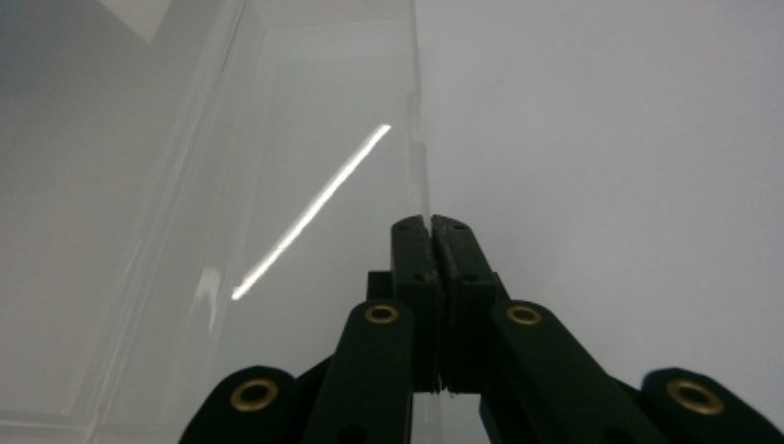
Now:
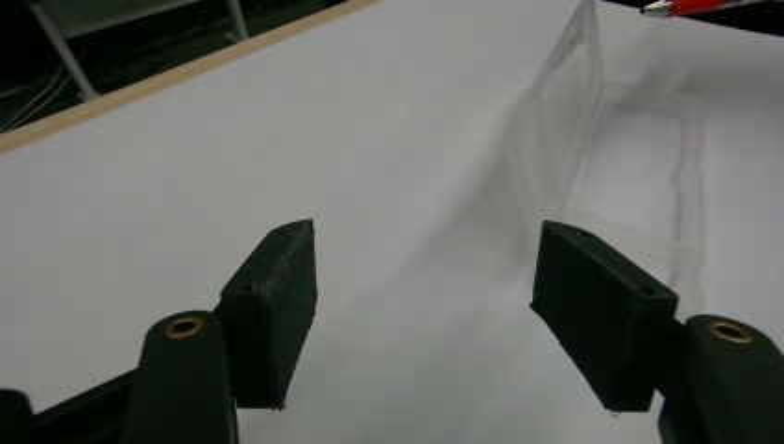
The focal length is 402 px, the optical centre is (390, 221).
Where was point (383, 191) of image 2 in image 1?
[294, 204]
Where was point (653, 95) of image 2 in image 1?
out of view
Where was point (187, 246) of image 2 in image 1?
[56, 344]
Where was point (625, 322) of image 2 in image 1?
on the gripper
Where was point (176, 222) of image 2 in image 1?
[43, 309]
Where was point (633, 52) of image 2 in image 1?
out of view
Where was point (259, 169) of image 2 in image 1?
[140, 203]
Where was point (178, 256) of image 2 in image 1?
[46, 361]
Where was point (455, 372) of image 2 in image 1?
out of view
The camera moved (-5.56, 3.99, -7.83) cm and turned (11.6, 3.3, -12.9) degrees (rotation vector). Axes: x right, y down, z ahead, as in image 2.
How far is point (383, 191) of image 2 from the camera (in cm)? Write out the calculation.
In image 1: (294, 204)
Lens distortion: small
With the camera's turn undone = (294, 204) rotated by (-11.6, -3.3, 12.9) degrees = (266, 261)
Disparity in x = 266 − 383 = -117 px
Pixels from centre = 266 − 390 = -124 px
Depth = (focal length × move right − pixels from centre × move ahead) ÷ disparity = (402 × (-5.56) − (-124) × (-7.83)) ÷ (-117) = (-2235.12 − 970.92) ÷ (-117) = -3206.04 ÷ (-117) = 27.4 cm
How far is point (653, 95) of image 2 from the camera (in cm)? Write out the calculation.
In image 1: out of view, so can't triangulate
Depth by eye ≈ 34.4 cm
